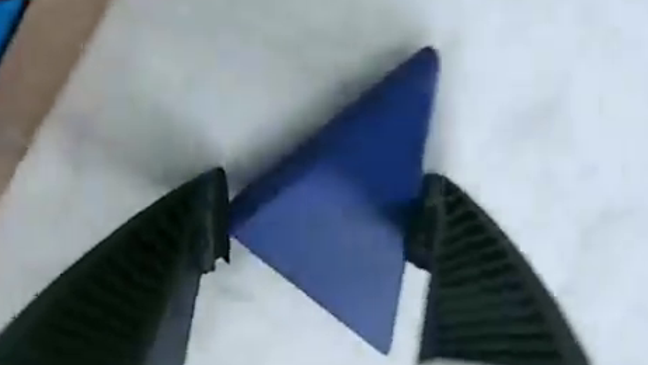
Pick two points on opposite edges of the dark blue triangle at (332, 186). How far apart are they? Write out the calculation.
Actual size ≈ 2.7 cm
Opposite edges: (263, 174), (411, 201)
Apparent size = √((411 − 263)² + (201 − 174)²) = 150 px
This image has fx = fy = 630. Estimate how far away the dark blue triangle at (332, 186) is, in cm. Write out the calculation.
Distance = focal length × actual size / apparent size = 630 × 2.7 / 150 = 11.3 cm
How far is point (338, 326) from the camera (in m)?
0.130
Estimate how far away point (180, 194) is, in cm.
11.1
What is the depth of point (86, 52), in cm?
10.5
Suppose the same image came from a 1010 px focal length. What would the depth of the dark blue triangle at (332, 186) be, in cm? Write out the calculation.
Distance = focal length × actual size / apparent size = 1010 × 2.7 / 150 = 18.2 cm
